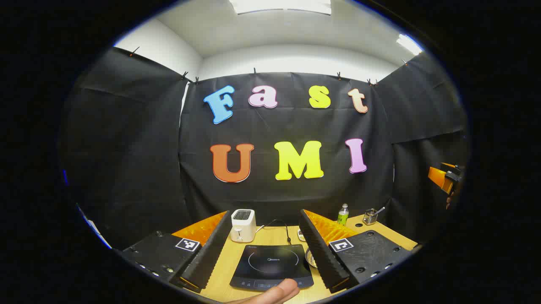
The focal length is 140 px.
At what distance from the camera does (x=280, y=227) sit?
0.75 m

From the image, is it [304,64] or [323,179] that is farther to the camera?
[304,64]

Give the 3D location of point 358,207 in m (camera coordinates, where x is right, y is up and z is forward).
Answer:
(0.687, -0.461, 0.811)

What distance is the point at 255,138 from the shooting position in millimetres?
922

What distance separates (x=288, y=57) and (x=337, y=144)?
1.17 meters

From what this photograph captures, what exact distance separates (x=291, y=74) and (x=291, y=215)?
128.1 cm

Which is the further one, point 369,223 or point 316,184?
point 316,184

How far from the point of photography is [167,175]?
69.9cm

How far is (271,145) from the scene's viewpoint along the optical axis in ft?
3.02

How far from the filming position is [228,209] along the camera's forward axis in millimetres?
855

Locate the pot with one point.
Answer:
(310, 258)

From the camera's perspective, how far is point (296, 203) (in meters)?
0.87

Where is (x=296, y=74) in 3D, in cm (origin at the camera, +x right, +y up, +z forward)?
(23.5, 80.3, 96.9)

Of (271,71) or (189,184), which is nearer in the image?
(189,184)

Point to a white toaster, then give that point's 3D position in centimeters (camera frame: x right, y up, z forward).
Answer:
(242,226), at (-12.6, -38.3, 54.5)

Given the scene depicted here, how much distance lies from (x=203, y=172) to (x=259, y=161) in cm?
41.1

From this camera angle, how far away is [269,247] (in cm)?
49.9

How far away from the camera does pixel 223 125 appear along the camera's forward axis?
92.4cm

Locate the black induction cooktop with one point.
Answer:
[272,266]

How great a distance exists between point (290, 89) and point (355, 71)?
93.9 centimetres
